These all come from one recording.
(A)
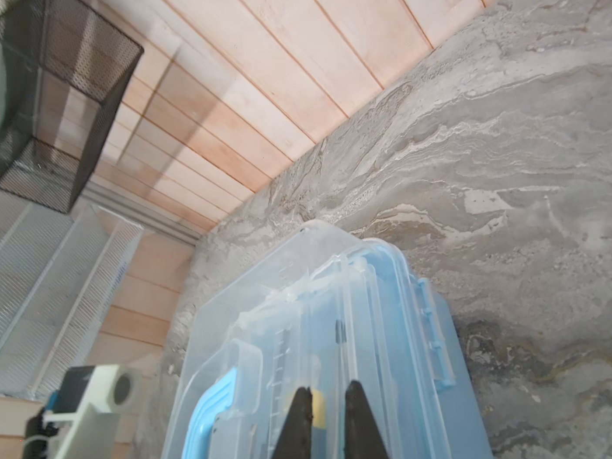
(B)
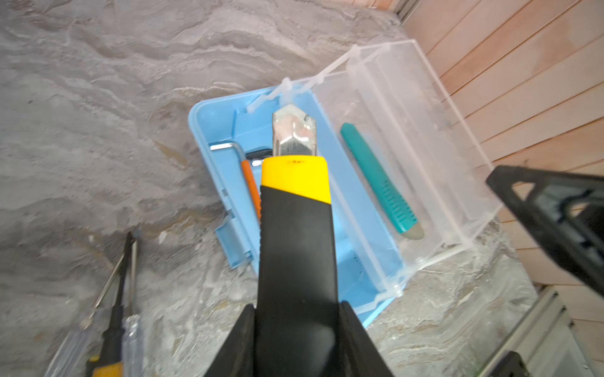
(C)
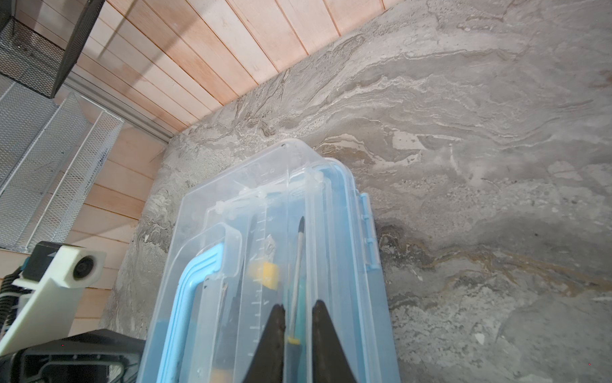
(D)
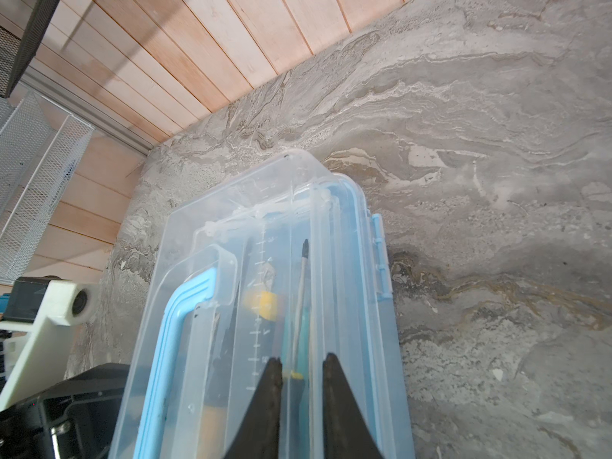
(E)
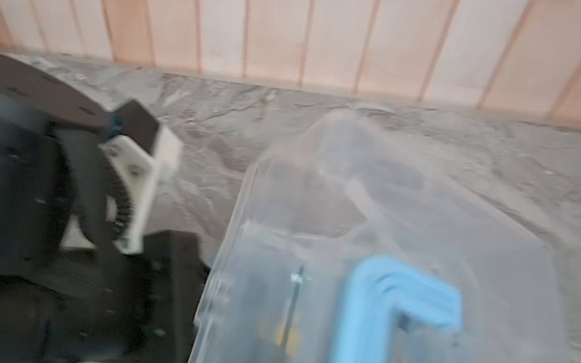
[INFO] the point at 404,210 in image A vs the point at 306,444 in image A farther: the point at 404,210 in image A
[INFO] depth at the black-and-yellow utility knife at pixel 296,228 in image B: 8.8 cm
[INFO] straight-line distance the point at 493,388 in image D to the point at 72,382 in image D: 28.1 cm
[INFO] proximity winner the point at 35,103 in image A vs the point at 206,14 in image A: the point at 206,14 in image A
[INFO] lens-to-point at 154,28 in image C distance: 43.7 cm
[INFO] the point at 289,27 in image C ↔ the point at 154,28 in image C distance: 28.1 cm
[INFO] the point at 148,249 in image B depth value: 22.7 cm
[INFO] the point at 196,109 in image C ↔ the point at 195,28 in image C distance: 23.3 cm
